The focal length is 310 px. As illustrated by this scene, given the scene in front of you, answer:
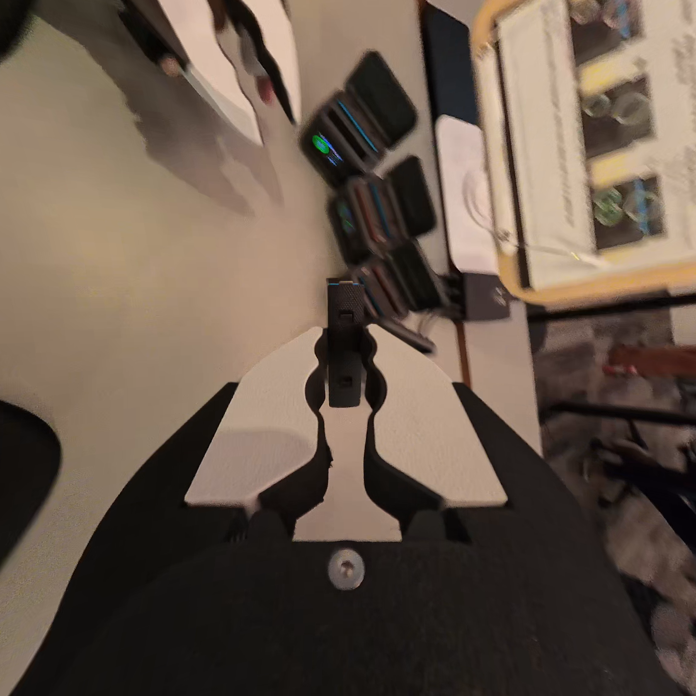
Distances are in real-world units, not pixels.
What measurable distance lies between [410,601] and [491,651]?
1.1 cm

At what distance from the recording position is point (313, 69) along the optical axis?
0.345 metres

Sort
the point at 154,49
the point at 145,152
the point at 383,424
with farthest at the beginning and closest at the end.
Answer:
the point at 145,152, the point at 154,49, the point at 383,424

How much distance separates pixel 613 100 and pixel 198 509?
1.430ft

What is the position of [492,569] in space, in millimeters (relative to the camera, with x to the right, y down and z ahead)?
(23, 35, 49)

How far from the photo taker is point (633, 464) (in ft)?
6.066

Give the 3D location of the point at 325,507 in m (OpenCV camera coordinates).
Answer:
(-0.024, 0.169, 0.327)

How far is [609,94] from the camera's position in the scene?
28.8 centimetres

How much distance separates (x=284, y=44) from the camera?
210 millimetres

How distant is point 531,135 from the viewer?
32.1cm

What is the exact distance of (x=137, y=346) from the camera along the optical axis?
0.820ft

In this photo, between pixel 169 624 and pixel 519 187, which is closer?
pixel 169 624

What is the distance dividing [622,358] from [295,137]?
2.659 m

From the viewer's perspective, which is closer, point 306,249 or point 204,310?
point 204,310

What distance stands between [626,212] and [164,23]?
0.382m

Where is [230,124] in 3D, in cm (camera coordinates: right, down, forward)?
(-8.2, -15.5, 21.8)

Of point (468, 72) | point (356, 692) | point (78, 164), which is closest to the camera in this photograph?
point (356, 692)

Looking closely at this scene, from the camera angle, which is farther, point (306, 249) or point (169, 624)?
point (306, 249)

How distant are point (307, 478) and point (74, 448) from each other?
0.253 metres

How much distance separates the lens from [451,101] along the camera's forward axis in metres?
0.457

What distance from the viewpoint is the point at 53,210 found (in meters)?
0.228

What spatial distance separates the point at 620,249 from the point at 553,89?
6.67 inches

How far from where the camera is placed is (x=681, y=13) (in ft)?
0.854
